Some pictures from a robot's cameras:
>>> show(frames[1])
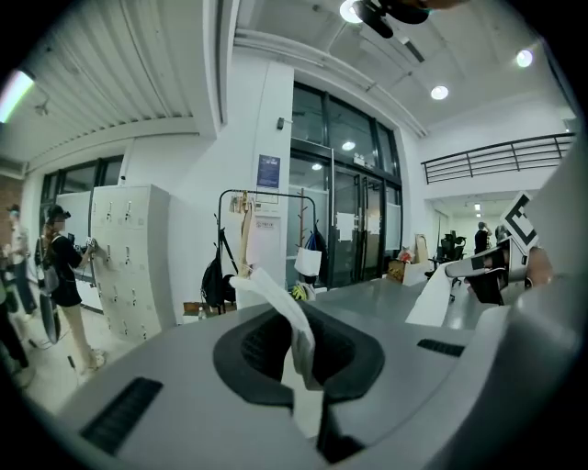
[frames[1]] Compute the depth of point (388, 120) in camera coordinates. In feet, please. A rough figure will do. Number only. 10
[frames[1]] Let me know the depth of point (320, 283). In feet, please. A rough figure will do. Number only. 9
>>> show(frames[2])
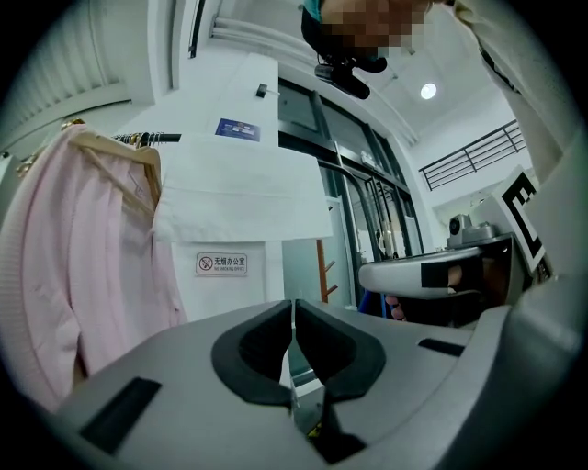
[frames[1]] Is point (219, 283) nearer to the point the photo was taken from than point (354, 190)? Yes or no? yes
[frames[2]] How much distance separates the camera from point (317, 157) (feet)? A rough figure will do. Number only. 6
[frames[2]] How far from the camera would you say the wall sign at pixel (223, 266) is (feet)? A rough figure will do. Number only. 2
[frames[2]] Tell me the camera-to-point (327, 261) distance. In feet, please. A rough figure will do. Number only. 4
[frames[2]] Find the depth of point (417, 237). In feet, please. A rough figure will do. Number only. 9
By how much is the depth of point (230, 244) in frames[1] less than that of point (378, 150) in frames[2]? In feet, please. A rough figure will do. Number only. 3
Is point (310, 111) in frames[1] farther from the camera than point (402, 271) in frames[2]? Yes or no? yes
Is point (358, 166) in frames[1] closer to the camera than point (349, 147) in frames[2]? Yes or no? no
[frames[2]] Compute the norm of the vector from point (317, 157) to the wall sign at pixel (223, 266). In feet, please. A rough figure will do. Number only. 6
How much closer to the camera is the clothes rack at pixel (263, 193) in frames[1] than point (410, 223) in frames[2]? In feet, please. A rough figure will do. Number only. 4
